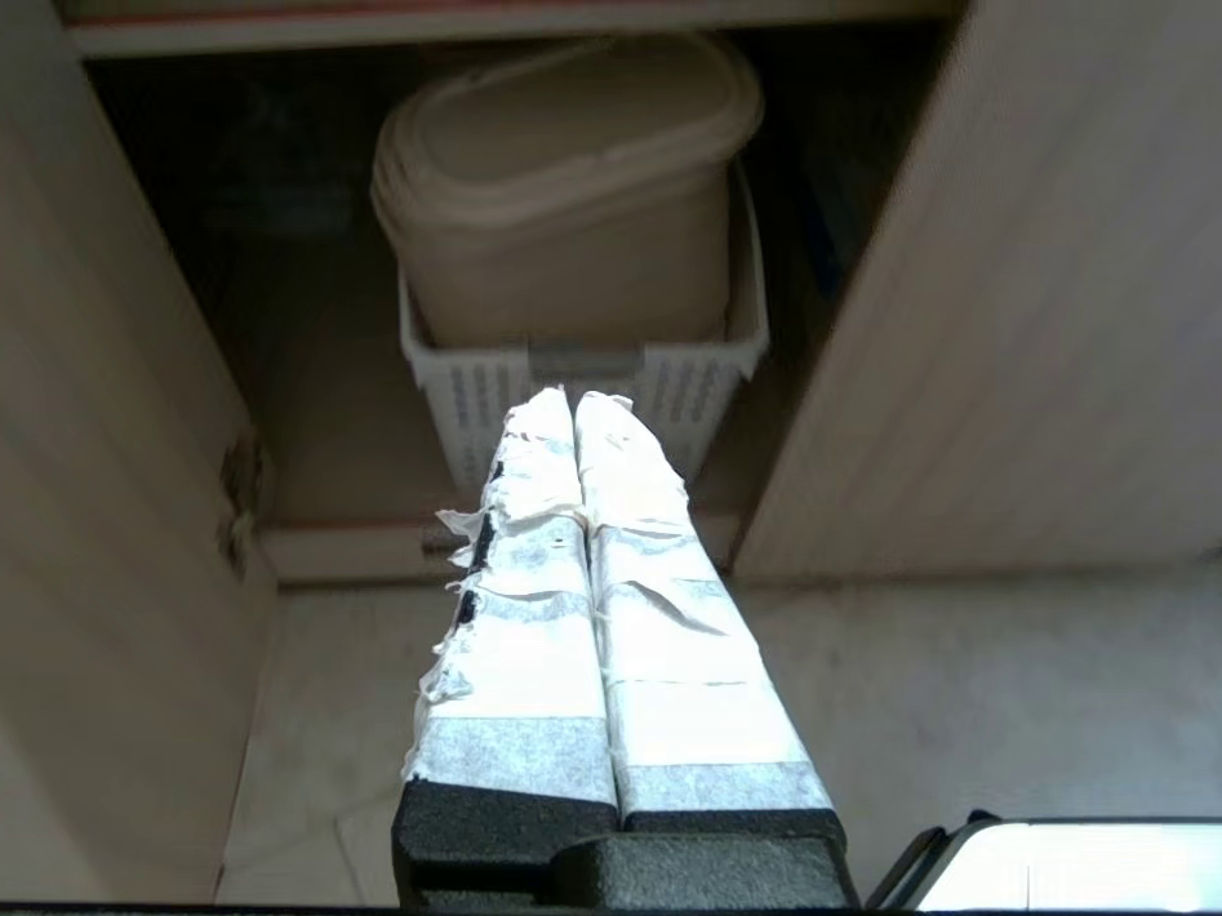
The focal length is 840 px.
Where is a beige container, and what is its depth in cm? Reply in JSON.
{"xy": [555, 155], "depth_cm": 49.7}
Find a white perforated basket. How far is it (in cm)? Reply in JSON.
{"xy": [675, 377], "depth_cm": 59.6}
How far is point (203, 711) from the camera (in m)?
0.582
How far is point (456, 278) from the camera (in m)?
0.543
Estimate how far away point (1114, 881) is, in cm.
40.3
